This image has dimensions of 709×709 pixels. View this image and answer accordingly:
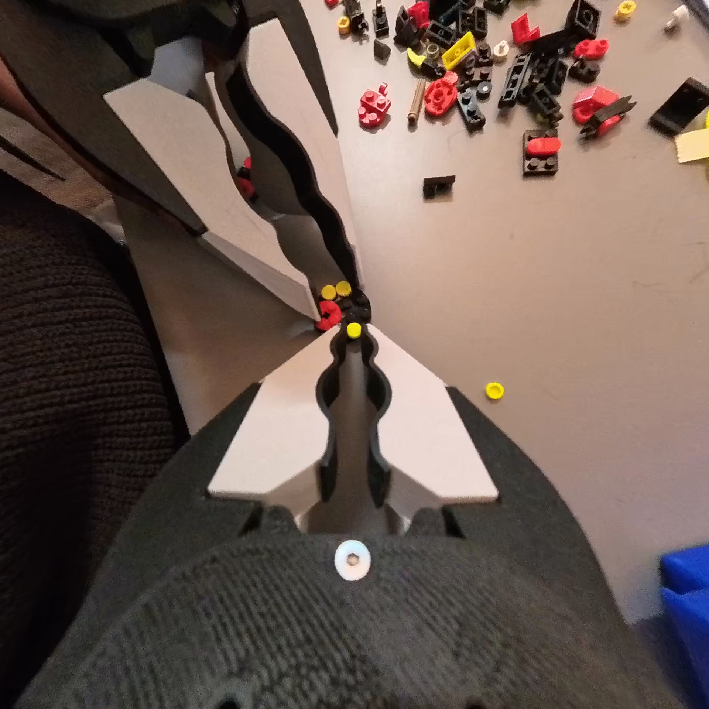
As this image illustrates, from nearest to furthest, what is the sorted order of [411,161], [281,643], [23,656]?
[281,643] < [23,656] < [411,161]

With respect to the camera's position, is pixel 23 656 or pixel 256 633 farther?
pixel 23 656

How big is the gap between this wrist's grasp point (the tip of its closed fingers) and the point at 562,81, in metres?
0.173

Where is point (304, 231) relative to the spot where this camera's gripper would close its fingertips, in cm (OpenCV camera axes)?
(-2.9, -5.7, 1.9)

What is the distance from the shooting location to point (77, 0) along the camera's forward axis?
7.4cm

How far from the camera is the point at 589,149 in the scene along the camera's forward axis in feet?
0.511

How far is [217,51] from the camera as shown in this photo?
10.9 centimetres

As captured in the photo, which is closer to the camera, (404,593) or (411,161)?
(404,593)

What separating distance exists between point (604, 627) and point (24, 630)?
0.183 metres

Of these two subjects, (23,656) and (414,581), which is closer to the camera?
(414,581)

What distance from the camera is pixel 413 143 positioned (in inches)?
6.69

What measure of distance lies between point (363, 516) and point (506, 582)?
111 millimetres

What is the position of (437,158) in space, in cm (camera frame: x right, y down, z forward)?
(4.6, -11.0, 16.7)

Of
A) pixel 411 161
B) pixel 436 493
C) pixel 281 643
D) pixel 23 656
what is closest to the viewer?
pixel 281 643

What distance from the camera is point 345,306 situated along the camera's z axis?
158mm

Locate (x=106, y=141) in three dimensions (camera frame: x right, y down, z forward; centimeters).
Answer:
(-7.0, -6.0, 8.4)

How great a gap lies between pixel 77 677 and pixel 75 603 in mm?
130

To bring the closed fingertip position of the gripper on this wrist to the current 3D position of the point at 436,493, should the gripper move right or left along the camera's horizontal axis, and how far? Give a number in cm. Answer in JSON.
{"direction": "right", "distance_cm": 1.8}

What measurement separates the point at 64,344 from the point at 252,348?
8.0 centimetres

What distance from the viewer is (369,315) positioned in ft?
0.512

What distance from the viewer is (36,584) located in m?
0.115

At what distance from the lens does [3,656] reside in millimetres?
104

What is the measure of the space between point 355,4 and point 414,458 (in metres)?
0.256

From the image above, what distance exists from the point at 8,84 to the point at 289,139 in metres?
0.095

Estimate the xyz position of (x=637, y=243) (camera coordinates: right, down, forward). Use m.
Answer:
(0.140, -0.055, 0.147)

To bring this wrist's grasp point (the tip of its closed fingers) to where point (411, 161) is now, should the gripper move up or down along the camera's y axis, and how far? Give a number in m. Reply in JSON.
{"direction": "up", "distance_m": 0.095}

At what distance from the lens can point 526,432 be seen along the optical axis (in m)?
0.143
